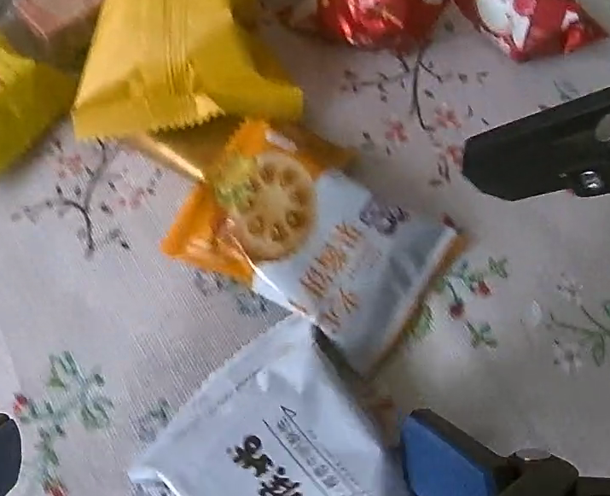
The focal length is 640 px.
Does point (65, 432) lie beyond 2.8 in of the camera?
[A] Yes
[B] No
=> A
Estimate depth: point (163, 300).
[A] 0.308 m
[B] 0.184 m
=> B
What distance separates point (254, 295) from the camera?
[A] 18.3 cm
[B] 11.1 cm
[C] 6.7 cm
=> A
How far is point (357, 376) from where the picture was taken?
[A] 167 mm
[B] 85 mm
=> A
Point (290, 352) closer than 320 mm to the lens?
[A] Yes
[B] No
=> A
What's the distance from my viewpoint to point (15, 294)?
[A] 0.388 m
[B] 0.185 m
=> B
